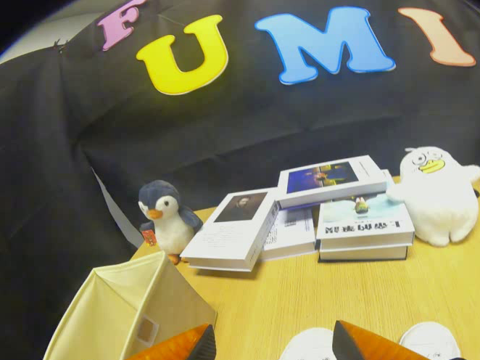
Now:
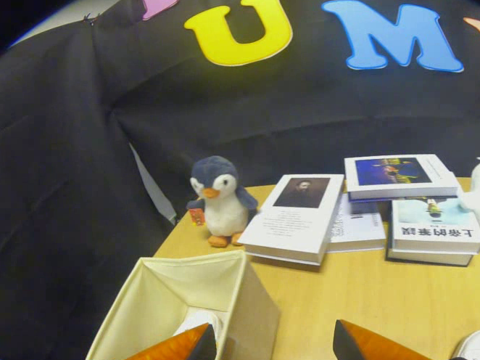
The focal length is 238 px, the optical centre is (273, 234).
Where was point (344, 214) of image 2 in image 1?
[279, 223]
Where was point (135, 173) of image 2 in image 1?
[102, 203]
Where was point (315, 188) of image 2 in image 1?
[252, 202]
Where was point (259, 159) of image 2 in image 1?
[209, 183]
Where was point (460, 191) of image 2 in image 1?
[390, 185]
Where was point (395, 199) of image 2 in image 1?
[323, 203]
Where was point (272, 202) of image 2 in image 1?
[213, 219]
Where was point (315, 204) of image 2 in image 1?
[250, 216]
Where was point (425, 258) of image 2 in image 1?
[358, 256]
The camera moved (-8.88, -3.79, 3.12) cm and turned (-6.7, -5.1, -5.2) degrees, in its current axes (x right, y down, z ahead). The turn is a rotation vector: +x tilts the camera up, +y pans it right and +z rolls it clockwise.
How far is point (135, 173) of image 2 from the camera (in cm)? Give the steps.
Match in image 1: (102, 203)
Lens distortion: too large to triangulate
Estimated depth: about 89.9 cm
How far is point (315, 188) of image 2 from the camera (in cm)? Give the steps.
Match in image 1: (252, 202)
Lens distortion: too large to triangulate
Estimated depth: about 55.6 cm
